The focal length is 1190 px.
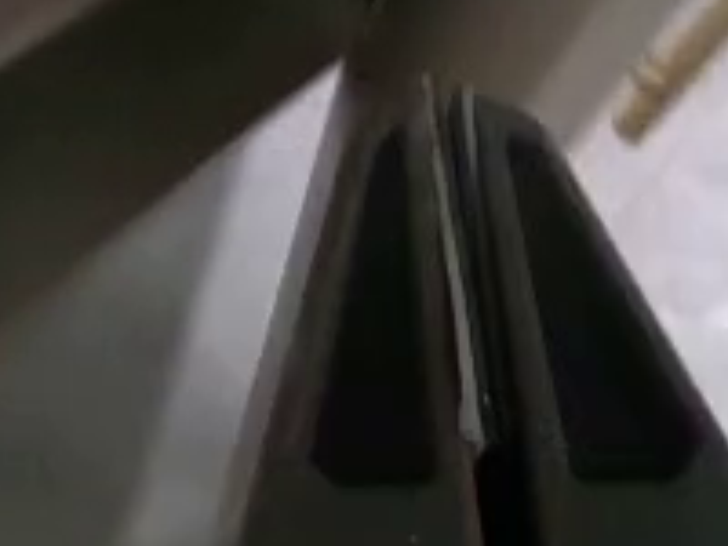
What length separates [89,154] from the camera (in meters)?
0.734

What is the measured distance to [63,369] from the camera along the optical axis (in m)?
0.806

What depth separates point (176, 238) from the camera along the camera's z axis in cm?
87.4

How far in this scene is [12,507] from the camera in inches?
29.91

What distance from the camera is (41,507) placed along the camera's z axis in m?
0.766

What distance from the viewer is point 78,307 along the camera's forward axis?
2.719ft
